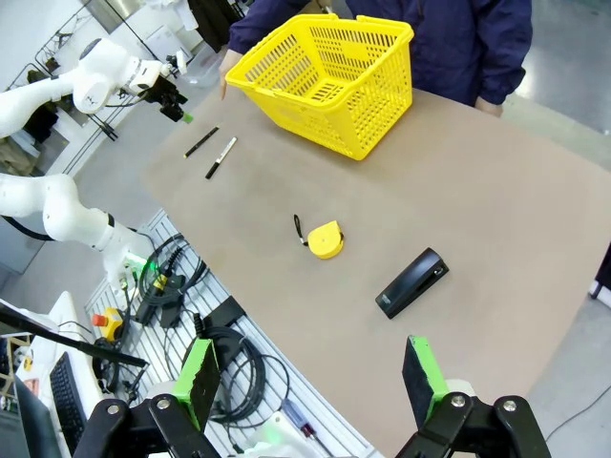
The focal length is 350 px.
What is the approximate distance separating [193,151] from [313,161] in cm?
42.9

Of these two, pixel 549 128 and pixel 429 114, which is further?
pixel 549 128

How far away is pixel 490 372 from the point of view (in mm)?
404

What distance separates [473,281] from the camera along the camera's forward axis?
47.4 cm

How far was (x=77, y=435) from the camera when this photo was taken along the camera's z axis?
0.727 meters

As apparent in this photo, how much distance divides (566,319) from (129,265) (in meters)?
1.082

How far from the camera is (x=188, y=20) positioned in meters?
1.904

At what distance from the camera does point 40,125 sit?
295.7 cm

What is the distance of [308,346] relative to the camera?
1.762 ft

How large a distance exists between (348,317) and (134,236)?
771 mm

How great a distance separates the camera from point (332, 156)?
71.2 cm

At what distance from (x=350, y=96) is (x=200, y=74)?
3.121 meters

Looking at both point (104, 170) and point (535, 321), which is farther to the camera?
point (104, 170)

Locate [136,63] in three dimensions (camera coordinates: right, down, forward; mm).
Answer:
(-394, -402, 665)

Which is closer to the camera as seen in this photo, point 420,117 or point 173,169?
point 420,117

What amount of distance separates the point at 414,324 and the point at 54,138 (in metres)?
4.374

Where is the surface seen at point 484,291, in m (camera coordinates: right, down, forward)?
(0.263, 0.081, 0.460)

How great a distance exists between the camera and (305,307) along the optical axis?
0.574m

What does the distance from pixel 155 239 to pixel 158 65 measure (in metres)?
0.578

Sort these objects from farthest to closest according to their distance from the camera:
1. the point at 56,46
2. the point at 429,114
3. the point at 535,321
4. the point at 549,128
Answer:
the point at 56,46 > the point at 549,128 > the point at 429,114 > the point at 535,321

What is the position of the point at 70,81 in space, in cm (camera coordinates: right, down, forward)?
(-57.9, -38.1, 64.9)

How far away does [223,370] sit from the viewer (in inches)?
29.20

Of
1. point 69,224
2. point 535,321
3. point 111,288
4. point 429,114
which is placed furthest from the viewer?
point 111,288
